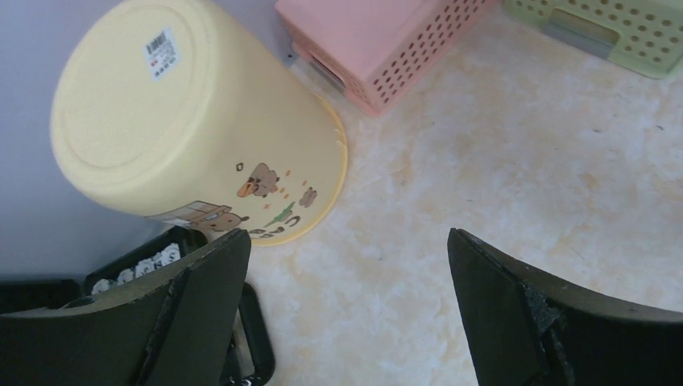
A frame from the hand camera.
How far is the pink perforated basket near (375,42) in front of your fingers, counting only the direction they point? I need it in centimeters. 31.8
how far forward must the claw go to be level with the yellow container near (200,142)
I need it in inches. 4.6
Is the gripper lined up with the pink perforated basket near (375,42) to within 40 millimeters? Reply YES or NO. NO
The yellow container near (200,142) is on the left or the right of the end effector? left
